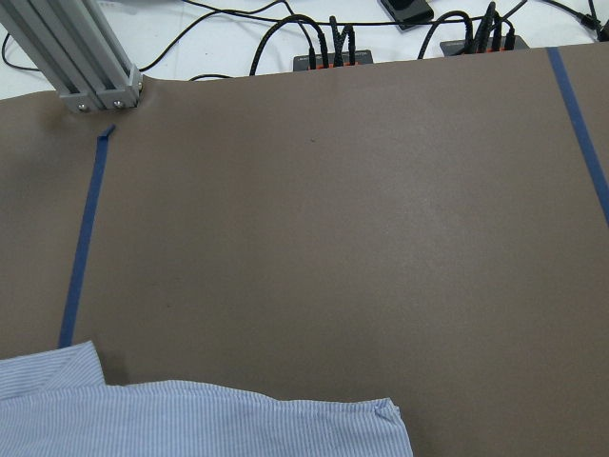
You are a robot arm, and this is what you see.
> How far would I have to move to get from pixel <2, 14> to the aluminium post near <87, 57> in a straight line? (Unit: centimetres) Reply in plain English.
The straight-line distance between pixel <2, 14> and the aluminium post near <87, 57> is 5.9 centimeters.
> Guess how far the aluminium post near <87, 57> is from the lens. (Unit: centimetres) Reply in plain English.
From where the picture was taken, the aluminium post near <87, 57> is about 34.8 centimeters away.
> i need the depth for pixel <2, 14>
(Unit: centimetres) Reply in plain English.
The estimated depth of pixel <2, 14> from the camera is 30.9 centimeters.
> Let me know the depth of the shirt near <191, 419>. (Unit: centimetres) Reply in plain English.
The camera is separated from the shirt near <191, 419> by 28.3 centimeters.
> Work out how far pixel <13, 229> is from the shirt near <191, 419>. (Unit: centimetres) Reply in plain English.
Between pixel <13, 229> and the shirt near <191, 419>, the distance is 21.8 centimeters.
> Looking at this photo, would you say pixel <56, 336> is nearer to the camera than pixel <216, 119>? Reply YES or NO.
YES.
